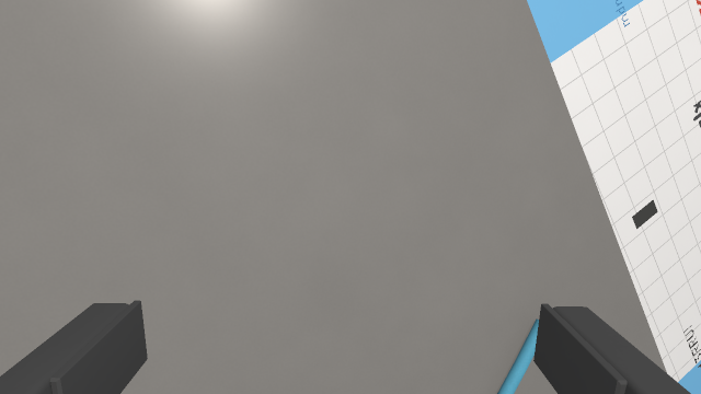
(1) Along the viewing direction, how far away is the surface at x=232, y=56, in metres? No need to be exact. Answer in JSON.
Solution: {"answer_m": 0.13}
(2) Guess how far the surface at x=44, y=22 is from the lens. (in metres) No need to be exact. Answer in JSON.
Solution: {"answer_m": 0.12}
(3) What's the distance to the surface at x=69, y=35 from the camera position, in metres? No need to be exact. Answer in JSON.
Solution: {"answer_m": 0.12}
